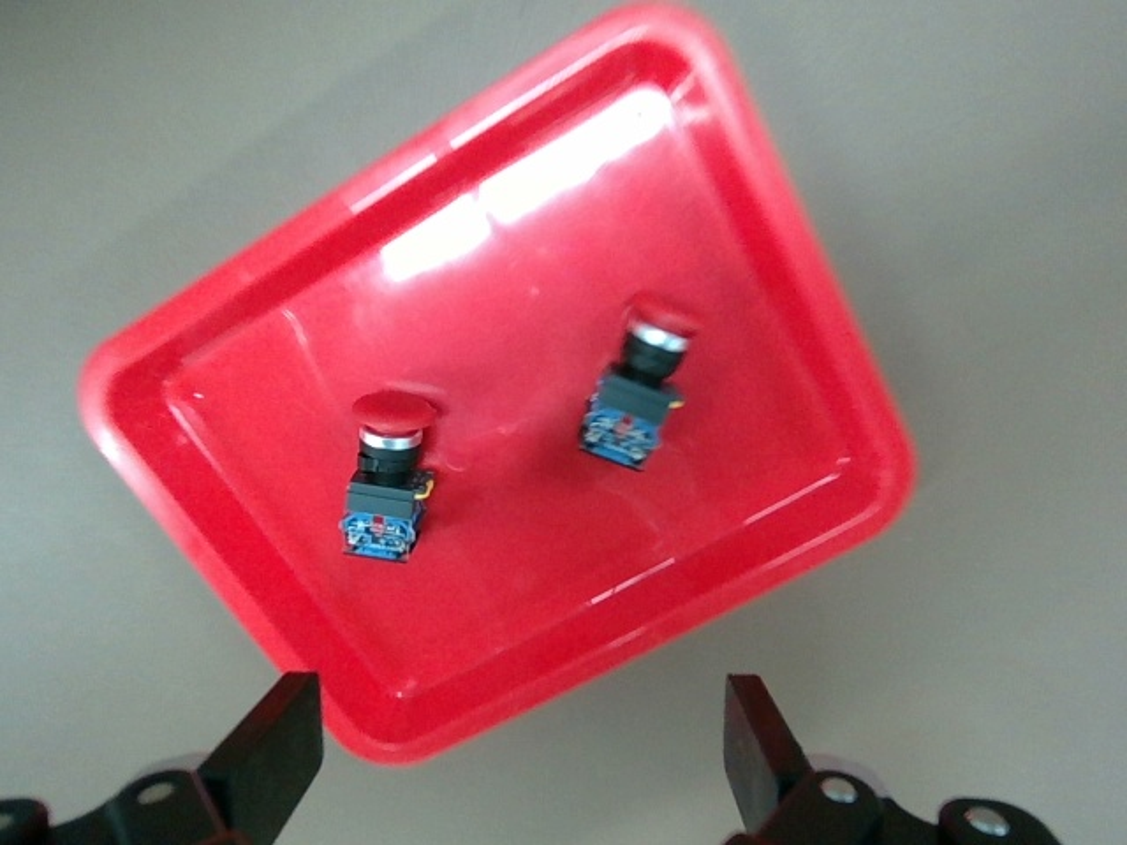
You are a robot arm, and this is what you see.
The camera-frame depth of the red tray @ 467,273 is 32.5 cm.
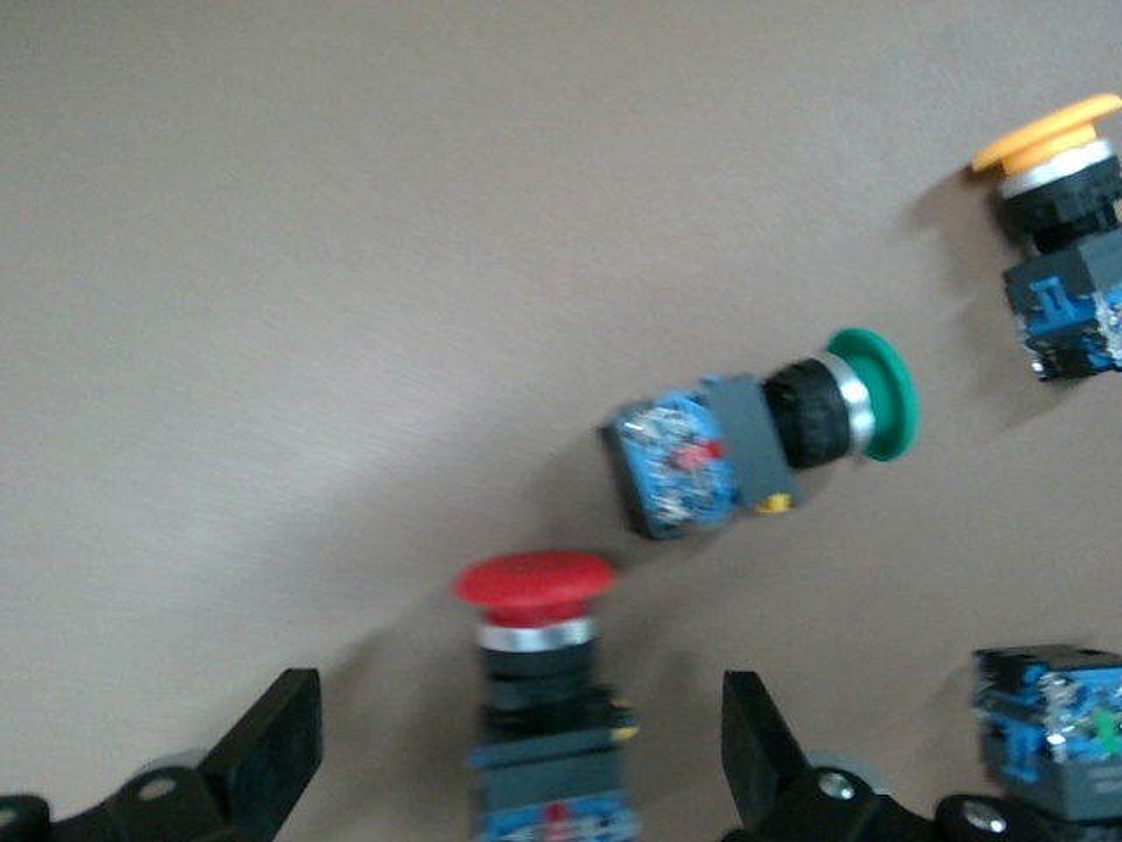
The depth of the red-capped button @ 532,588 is 16.3 cm.
